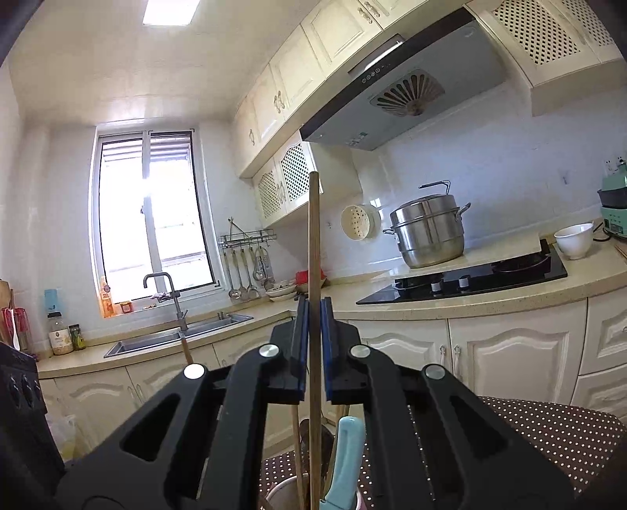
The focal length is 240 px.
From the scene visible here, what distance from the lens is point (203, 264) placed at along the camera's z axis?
5.021 ft

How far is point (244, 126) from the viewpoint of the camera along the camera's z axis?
1456 mm

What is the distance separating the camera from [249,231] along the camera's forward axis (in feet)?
5.49

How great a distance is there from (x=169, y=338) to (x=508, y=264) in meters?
1.43

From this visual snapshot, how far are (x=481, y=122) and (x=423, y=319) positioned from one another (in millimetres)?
868

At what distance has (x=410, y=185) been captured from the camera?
113.3 cm

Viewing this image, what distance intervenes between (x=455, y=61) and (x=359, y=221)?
104.1 centimetres

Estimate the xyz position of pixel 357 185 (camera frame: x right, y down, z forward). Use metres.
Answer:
(0.249, -0.350, 1.372)

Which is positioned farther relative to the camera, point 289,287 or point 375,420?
point 289,287

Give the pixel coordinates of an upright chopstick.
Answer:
(313, 243)

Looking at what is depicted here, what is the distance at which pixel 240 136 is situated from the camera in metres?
1.54

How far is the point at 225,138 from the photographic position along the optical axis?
1622mm

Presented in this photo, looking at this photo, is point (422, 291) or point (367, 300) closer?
point (422, 291)

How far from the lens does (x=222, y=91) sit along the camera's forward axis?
1316mm

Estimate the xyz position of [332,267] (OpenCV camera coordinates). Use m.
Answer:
(0.123, 0.158, 1.735)

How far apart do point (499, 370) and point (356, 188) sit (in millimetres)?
1171

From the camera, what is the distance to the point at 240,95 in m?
1.41

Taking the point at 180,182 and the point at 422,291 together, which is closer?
the point at 422,291
